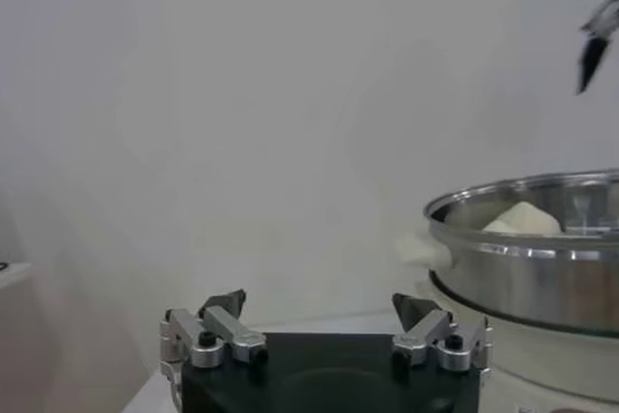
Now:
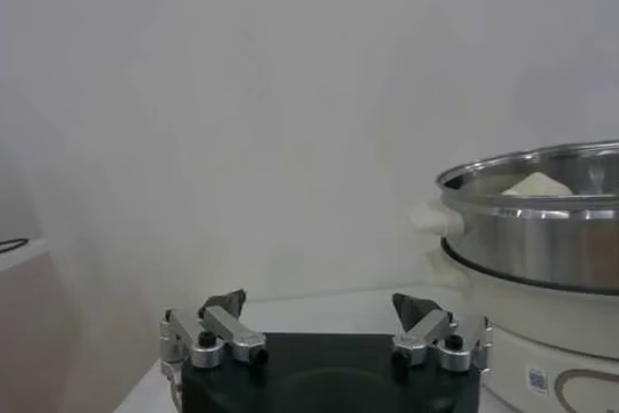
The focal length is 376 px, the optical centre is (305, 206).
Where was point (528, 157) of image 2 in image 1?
[515, 185]
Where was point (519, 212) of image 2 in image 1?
[506, 249]
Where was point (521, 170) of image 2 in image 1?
[508, 198]
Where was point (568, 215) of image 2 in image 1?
[554, 254]
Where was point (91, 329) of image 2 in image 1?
[73, 353]
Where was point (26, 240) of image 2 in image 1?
[6, 264]
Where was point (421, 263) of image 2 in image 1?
[410, 288]
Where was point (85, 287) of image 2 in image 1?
[68, 310]
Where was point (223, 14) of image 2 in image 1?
[213, 38]
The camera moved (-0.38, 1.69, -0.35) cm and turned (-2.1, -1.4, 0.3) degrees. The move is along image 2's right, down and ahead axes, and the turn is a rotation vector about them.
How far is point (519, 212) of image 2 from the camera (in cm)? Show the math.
Match in image 1: (506, 249)
Lens distortion: small
Corrected for the turn = (506, 249) rotated by (2.1, 1.4, -0.3) degrees = (517, 234)
Disparity in y = 234 − 212 = 22 px
Pixels from centre = 234 − 206 = 28 px
Depth = (focal length × move down − pixels from centre × move ahead) ÷ disparity = (376 × 1.69 − 28 × (-0.35)) ÷ 22 = (635.44 − (-9.8)) ÷ 22 = 645.24 ÷ 22 = 29.3 cm
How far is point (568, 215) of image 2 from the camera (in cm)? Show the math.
Match in image 1: (554, 254)
Lens distortion: small
Corrected for the turn = (554, 254) rotated by (2.1, 1.4, -0.3) degrees = (567, 239)
Disparity in y = 239 − 215 = 24 px
Pixels from centre = 239 − 206 = 33 px
Depth = (focal length × move down − pixels from centre × move ahead) ÷ disparity = (376 × 1.69 − 33 × (-0.35)) ÷ 24 = (635.44 − (-11.55)) ÷ 24 = 646.99 ÷ 24 = 27.0 cm
